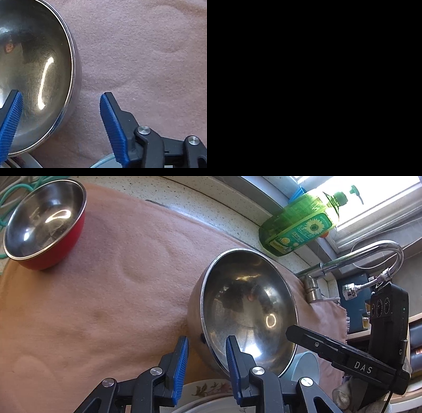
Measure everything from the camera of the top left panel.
- Depth of the pink towel seen at (160, 46) from the viewer, in cm?
- Roughly 17.4 centimetres from the viewpoint.
- How far does the surface at (117, 126) lie from the point of view of this shot, in cm?
- It's 9.1 centimetres away.
- Check whether the distance from the camera to the large steel bowl seen at (12, 66) exceeds 40 centimetres.
- No.
- How far is the surface at (10, 20) from me, looking through this camera, in cm?
- Close to 14.6 centimetres.
- What's the 3D distance the large steel bowl seen at (12, 66) to the pink towel seen at (160, 46), in cm?
- About 15.0 centimetres.
- Checking: how far is the surface at (176, 113) from my camera right now, in cm?
- 16.8 centimetres or so.
- the camera and the surface at (188, 76) less than 31 centimetres apart?
- Yes.
